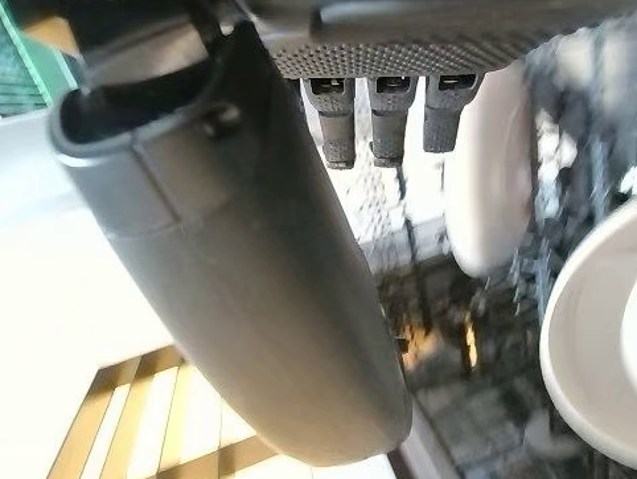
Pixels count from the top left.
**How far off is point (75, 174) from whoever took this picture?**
5.5 centimeters

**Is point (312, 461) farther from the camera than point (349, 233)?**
yep

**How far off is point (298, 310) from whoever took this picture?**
6.9 centimeters

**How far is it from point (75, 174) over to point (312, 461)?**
8.1 centimeters

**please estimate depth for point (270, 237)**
6.1 centimeters

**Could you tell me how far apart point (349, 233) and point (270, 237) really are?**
2.1 centimeters

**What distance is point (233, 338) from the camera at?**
7.0 centimeters

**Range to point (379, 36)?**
6.6 centimeters

